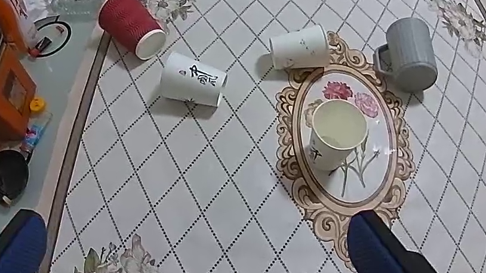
Q1. In actual dimensions, is the plain white cup @ (303, 49) or the red ribbed cup @ (123, 16) shorter in length?
A) the plain white cup
B) the red ribbed cup
A1. A)

Q2. Toward the white printed cup @ (186, 78): must the plain white cup @ (303, 49) shift left or right in the frame?
A) left
B) right
A2. A)

Q3. If the robot picked up the white printed cup @ (186, 78), which way would it have to carry it in the image to reach the red ribbed cup @ (123, 16), down or up?
A) down
B) up
A3. B)

Q4. To place the red ribbed cup @ (123, 16) at the plain white cup @ (303, 49), which direction across the image would it travel, left or right?
A) right
B) left
A4. A)

Q5. Is the white printed cup @ (186, 78) more than 5 inches wide from edge to edge?
A) No
B) Yes
A5. A)

